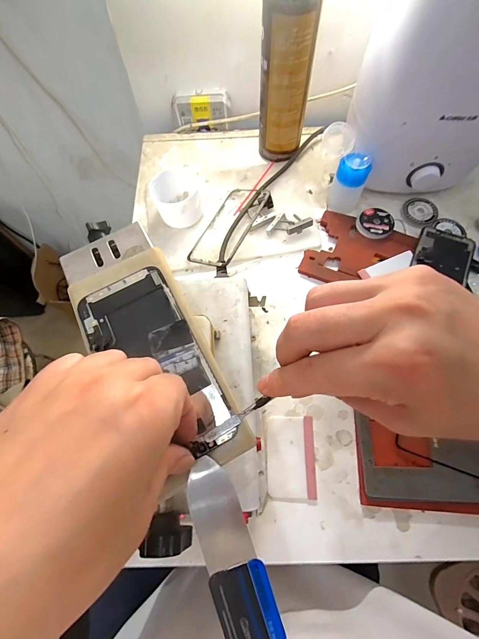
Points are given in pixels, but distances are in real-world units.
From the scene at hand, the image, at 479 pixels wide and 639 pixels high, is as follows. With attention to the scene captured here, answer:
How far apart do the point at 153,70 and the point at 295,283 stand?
0.393 m

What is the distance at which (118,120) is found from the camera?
69.4cm

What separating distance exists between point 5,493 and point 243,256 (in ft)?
1.197

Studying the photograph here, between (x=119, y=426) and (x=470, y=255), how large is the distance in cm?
45.7

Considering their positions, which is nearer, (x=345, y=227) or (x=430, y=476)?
(x=430, y=476)

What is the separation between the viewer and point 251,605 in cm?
18.4

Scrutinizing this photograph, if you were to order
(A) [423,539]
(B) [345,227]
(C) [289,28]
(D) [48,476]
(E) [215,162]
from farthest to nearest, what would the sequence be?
(E) [215,162]
(B) [345,227]
(C) [289,28]
(A) [423,539]
(D) [48,476]

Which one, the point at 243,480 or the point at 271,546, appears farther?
the point at 271,546

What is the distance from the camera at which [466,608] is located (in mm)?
801

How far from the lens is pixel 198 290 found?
312 millimetres

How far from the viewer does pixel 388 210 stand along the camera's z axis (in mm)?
434

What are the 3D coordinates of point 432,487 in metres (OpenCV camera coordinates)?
(0.189, 0.165, 0.299)

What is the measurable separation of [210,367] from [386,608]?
0.272m

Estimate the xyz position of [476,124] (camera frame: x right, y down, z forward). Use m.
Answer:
(0.265, -0.218, 0.341)

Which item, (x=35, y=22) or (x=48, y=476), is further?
(x=35, y=22)

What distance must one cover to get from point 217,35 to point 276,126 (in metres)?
0.153

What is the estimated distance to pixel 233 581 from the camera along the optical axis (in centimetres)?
18.4

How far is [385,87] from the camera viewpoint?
33.2 cm

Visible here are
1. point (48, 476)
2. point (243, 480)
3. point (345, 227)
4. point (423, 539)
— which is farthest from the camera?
point (345, 227)

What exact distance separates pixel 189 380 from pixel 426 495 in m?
0.266

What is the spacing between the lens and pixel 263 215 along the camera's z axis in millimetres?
437

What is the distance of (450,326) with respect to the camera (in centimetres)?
13.0

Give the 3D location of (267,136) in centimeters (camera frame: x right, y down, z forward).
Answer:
(4.1, -27.0, 44.9)
